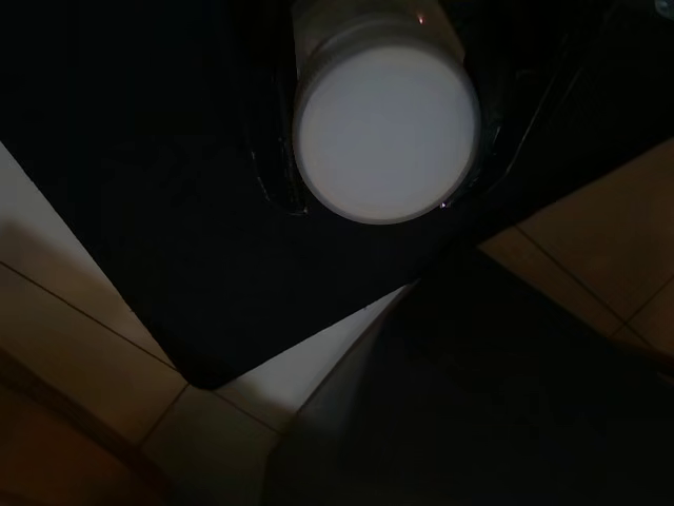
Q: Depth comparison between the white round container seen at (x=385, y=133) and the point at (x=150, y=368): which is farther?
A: the point at (x=150, y=368)
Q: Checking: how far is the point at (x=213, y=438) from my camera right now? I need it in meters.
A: approximately 0.833 meters
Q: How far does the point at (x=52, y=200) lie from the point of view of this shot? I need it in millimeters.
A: approximately 656 millimeters
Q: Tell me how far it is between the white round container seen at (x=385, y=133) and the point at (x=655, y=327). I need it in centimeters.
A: approximately 101.4 centimeters
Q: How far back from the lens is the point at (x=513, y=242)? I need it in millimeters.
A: approximately 748 millimeters
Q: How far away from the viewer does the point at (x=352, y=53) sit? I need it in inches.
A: approximately 2.6 inches
